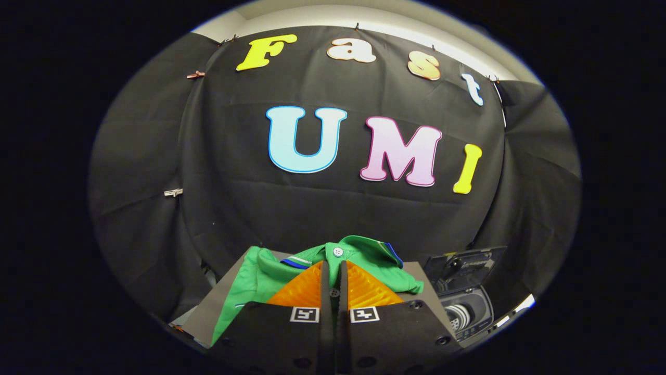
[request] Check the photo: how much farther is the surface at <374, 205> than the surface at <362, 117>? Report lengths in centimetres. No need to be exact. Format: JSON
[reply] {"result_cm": 10}
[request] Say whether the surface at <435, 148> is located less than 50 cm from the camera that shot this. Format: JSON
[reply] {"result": false}
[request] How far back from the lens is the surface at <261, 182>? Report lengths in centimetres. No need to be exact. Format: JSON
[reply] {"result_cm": 68}
